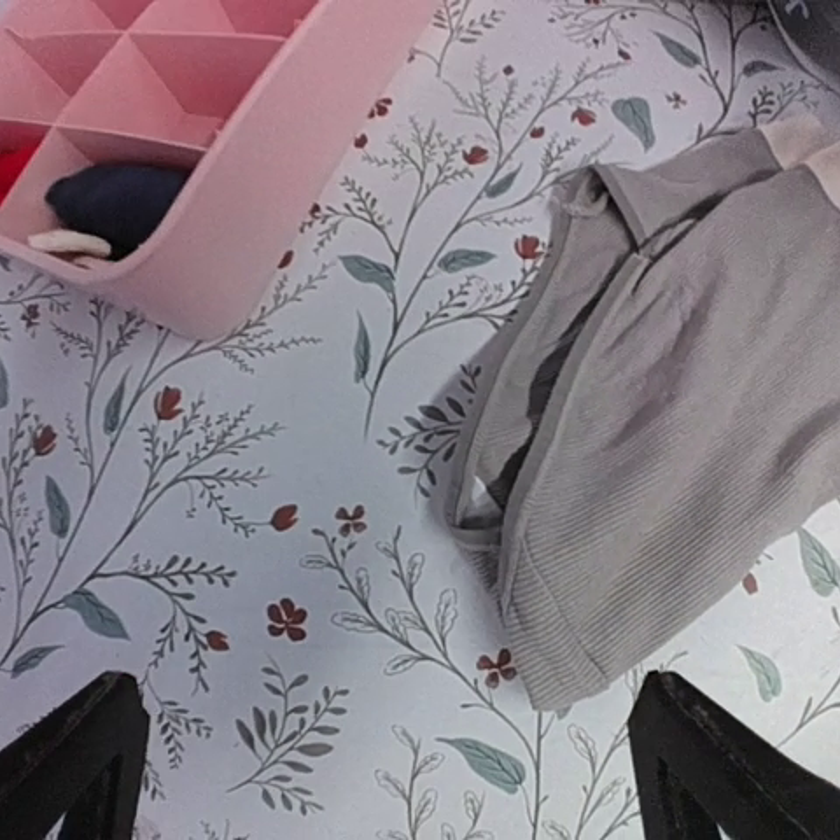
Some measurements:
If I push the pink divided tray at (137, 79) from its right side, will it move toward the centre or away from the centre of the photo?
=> Away from the centre
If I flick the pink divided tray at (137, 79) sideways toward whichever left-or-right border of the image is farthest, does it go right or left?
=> Right
